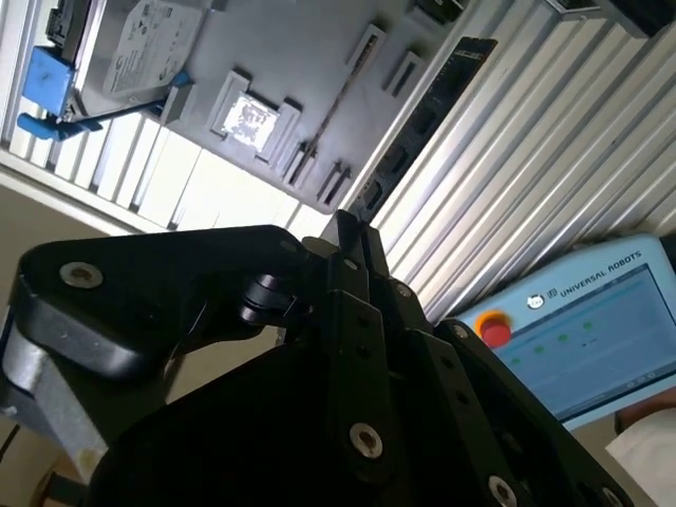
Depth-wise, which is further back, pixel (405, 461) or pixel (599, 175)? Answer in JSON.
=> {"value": "pixel (599, 175)"}
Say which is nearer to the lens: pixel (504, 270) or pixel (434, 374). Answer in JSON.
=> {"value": "pixel (434, 374)"}
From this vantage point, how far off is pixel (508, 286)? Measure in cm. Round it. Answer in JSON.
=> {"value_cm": 42}
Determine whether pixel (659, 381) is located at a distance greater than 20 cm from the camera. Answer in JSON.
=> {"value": true}
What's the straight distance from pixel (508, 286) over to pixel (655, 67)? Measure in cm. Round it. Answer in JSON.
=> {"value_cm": 22}
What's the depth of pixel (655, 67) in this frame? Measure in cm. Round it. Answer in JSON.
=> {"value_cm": 34}
